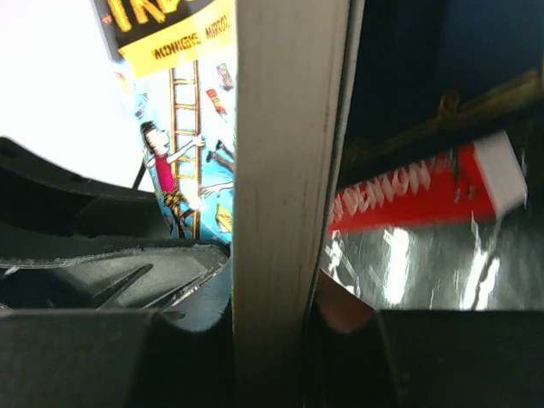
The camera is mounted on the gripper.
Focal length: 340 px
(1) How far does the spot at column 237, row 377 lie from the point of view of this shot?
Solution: Around 8.1 cm.
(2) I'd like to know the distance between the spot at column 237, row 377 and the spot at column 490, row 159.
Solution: Around 9.0 cm.
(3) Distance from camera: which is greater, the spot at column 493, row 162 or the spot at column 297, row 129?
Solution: The spot at column 493, row 162.
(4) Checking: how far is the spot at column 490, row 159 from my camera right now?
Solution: Around 9.4 cm.
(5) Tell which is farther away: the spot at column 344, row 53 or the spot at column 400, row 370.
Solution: The spot at column 344, row 53.
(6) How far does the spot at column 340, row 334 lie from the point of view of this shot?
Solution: Around 5.4 cm.
